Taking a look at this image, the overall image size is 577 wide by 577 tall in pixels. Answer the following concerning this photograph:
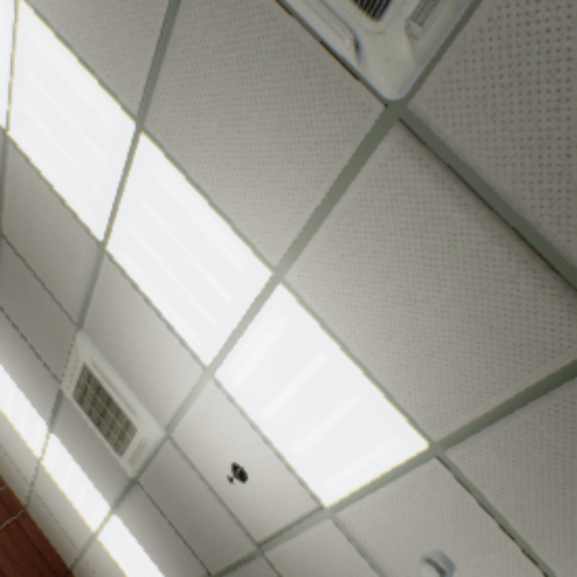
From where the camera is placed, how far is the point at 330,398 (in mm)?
3158

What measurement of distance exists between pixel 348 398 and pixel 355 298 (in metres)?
0.55

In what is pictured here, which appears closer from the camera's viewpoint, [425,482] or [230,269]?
[425,482]

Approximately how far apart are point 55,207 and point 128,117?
45.5 inches

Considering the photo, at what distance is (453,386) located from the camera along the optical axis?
2.64 meters

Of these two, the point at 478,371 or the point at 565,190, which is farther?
the point at 478,371

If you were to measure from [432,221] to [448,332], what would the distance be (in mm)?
431

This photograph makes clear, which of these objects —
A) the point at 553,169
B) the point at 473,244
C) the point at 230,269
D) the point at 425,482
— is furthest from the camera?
the point at 230,269

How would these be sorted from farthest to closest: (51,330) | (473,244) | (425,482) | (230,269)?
(51,330) → (230,269) → (425,482) → (473,244)

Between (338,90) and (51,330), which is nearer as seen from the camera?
(338,90)

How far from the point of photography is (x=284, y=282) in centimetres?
303

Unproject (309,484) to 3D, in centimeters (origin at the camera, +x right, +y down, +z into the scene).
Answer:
(10, 107, 359)

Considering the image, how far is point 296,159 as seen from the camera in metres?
2.65

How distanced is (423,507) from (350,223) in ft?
4.49

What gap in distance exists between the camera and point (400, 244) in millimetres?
2505

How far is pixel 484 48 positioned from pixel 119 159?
1.99 m

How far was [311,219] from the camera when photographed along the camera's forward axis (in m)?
2.75

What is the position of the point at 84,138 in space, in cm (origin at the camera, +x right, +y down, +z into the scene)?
(-111, -80, 354)

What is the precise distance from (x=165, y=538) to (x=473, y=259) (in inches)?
162

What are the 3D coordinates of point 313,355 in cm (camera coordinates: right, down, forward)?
(10, 32, 310)

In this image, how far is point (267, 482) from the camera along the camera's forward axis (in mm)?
3876

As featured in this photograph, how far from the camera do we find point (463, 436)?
2.74 m

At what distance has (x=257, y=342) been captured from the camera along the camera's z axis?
3.34 metres
